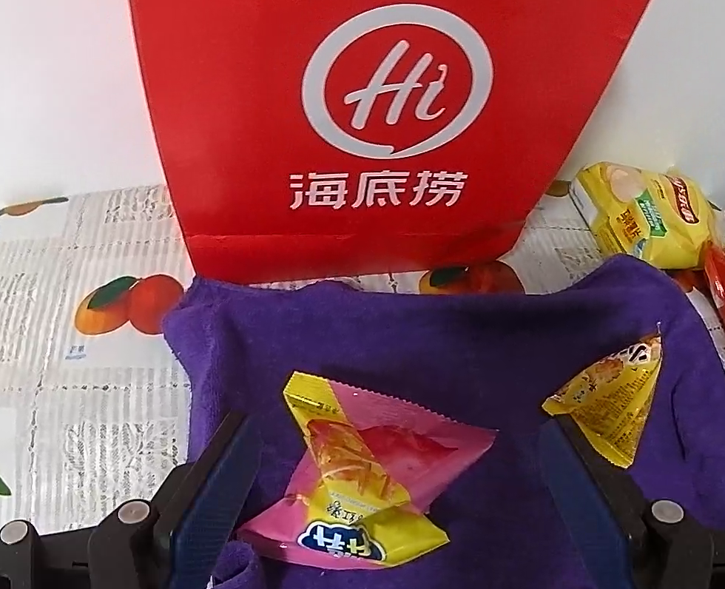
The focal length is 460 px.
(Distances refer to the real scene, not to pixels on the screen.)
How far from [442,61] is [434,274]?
0.174m

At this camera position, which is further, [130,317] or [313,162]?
[130,317]

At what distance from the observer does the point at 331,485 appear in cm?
17.3

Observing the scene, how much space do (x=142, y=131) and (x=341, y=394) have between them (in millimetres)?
244

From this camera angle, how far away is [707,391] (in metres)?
0.248

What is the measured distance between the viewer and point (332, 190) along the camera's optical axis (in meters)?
0.233

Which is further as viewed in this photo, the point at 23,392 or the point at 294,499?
the point at 23,392

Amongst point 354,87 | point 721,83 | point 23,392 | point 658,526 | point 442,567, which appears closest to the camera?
point 658,526

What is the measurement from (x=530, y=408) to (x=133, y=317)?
0.262 meters

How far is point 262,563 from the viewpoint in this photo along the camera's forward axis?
0.196 meters

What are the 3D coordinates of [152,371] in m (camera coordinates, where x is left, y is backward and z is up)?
(0.129, -0.255, -0.046)

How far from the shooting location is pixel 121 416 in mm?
236

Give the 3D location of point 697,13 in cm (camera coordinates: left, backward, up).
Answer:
(-27.5, -24.9, 24.1)

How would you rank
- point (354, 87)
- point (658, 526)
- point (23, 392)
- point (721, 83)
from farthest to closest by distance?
1. point (721, 83)
2. point (23, 392)
3. point (354, 87)
4. point (658, 526)

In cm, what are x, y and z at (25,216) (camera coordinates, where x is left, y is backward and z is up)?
(29.0, -30.7, 6.7)

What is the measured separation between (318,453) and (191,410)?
0.087 meters

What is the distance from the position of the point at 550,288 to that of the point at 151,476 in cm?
30.3

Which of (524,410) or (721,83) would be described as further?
(721,83)

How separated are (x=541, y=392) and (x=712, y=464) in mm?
135

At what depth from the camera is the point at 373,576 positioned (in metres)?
0.200

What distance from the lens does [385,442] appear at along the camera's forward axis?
202 mm

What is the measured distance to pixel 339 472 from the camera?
176 mm

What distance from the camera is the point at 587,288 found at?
288 millimetres
